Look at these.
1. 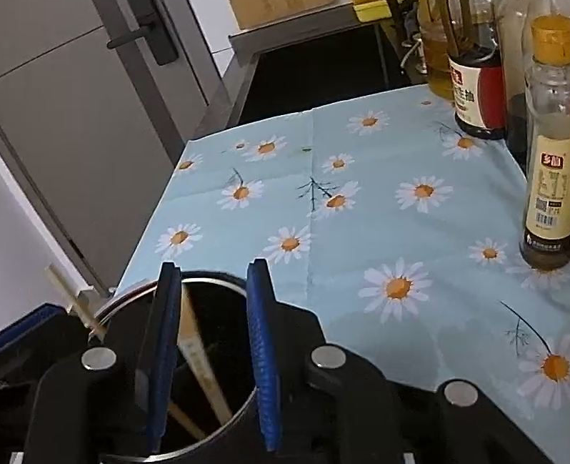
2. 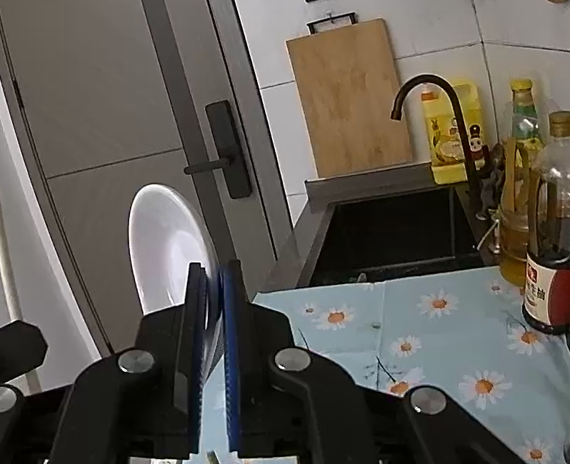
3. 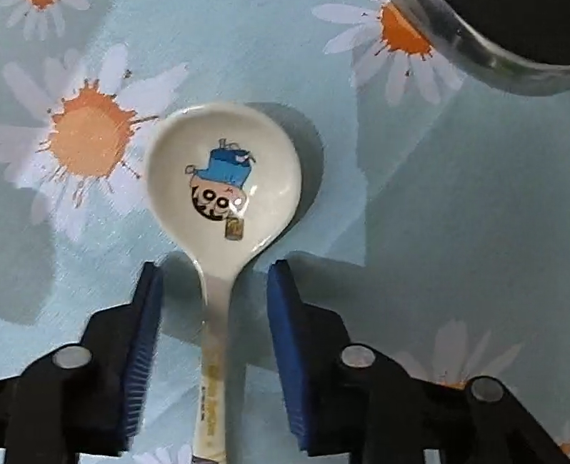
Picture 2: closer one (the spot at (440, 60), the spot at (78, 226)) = spot at (440, 60)
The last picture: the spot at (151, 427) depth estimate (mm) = 123
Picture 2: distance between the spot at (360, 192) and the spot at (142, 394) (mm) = 1048
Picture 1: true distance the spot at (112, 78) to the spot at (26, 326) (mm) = 1229
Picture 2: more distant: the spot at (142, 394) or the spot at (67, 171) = spot at (67, 171)
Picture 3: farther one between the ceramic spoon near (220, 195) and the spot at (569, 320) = spot at (569, 320)
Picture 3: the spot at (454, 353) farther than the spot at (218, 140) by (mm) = 25
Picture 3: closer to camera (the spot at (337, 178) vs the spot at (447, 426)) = spot at (447, 426)
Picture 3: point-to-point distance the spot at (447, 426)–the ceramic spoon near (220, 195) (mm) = 75
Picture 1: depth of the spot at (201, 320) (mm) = 222
